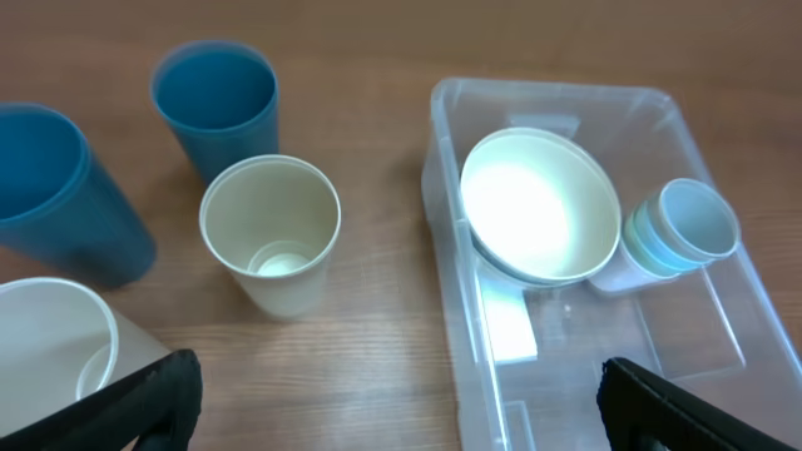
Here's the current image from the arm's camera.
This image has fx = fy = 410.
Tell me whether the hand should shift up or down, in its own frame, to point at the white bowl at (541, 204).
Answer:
down
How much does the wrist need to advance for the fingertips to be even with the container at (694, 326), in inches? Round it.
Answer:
10 in
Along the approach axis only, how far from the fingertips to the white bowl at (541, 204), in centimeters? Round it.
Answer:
36 cm
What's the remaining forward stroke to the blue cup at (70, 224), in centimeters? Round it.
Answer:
17 cm
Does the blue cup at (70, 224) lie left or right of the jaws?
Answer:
left
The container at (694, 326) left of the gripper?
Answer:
no
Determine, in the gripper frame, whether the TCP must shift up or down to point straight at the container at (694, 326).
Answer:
down
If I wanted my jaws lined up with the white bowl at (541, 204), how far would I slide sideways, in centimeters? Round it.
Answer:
right 16 cm
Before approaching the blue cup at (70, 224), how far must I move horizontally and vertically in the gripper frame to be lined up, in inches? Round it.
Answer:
left 9 in, down 2 in
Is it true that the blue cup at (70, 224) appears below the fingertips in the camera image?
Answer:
no
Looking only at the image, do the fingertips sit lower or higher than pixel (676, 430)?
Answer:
higher
